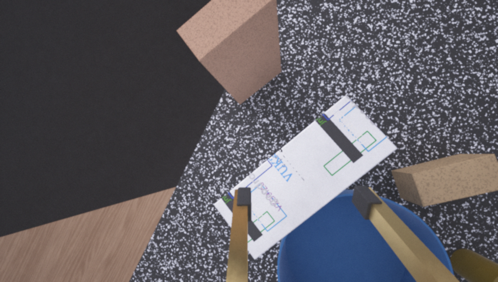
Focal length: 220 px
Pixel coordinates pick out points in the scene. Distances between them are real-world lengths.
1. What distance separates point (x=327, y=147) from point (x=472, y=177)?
8 inches.
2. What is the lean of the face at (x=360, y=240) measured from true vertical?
90°.
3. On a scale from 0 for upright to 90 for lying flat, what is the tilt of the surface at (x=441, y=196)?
90°.
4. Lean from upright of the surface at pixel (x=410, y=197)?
0°.
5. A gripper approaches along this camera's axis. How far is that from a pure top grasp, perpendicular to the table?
10°.
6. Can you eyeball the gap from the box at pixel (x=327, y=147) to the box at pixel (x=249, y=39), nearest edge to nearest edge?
4 inches.
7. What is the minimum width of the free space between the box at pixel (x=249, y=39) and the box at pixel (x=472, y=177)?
8 inches.
